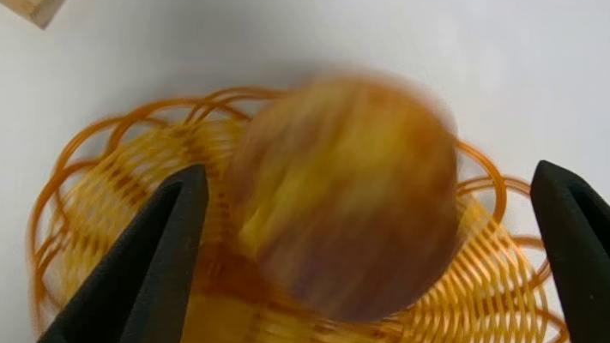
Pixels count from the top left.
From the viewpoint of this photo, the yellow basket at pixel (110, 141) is 24.0 centimeters away.
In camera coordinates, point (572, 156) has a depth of 25.3 centimeters.
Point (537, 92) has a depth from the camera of 25.7 centimeters.
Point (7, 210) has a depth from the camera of 23.4 centimeters.
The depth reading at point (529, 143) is 25.3 centimeters.
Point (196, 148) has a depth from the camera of 21.5 centimeters.
